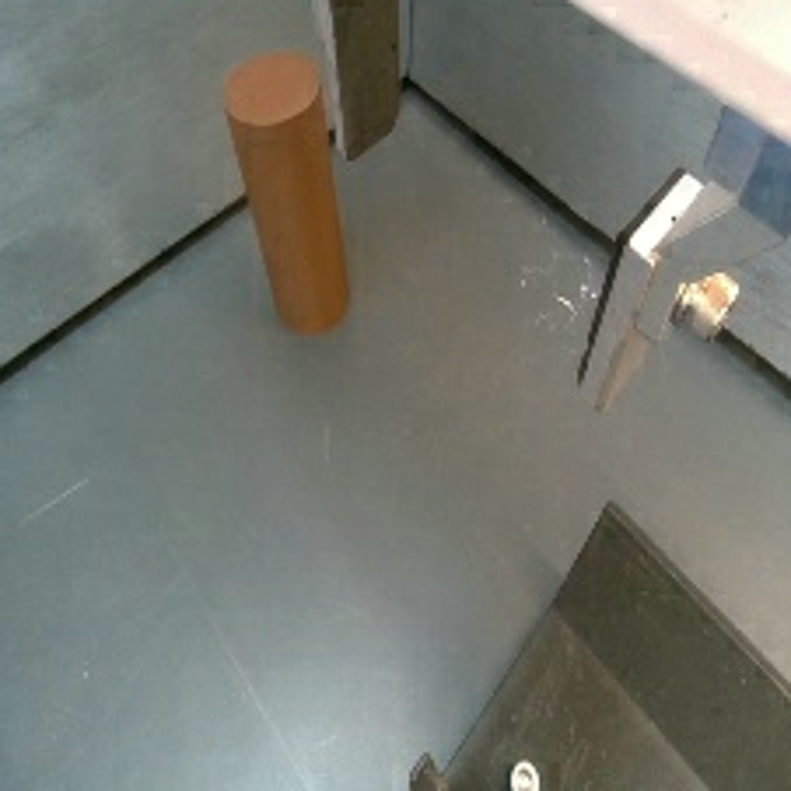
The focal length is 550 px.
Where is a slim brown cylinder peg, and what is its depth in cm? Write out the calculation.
Location: (274, 103)
Endpoints: (250, 199), (333, 186)
Size in the image = √((333 − 250)² + (199 − 186)²) = 84 px
Real size ≈ 3.6 cm
Depth = focal length × real size / size in the image = 550 × 3.6 / 84 = 23.6 cm
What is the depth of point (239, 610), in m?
0.226
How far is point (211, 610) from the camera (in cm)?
22.6
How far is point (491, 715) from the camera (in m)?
0.203
